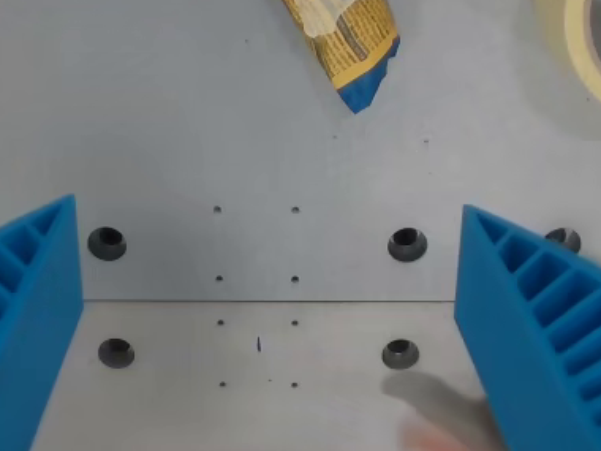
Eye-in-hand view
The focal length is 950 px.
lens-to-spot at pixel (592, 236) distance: 45.1 cm
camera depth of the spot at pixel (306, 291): 46.1 cm
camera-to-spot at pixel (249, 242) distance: 44.9 cm
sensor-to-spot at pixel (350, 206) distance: 44.2 cm
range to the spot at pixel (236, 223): 44.5 cm
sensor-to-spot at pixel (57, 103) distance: 41.7 cm
